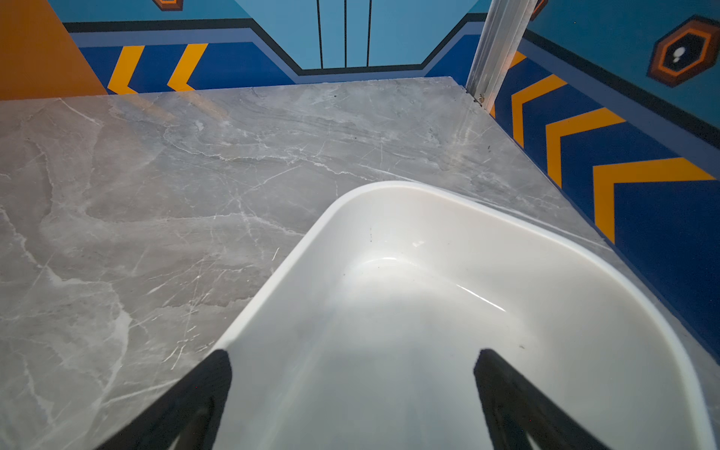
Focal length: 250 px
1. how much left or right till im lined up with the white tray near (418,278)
51mm to the right
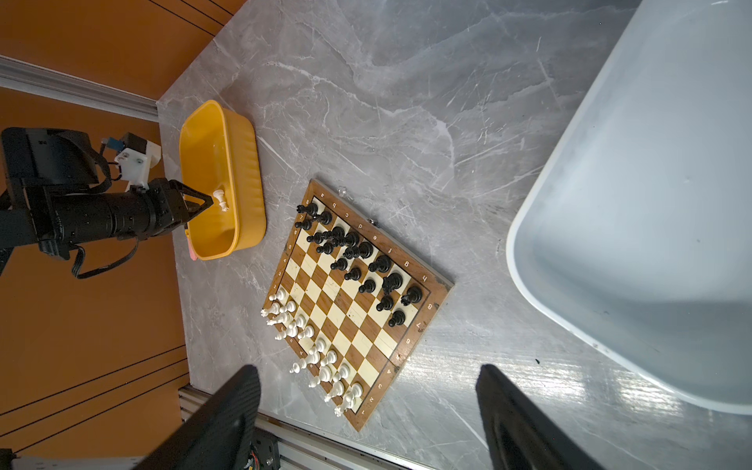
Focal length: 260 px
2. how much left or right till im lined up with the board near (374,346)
12mm to the right
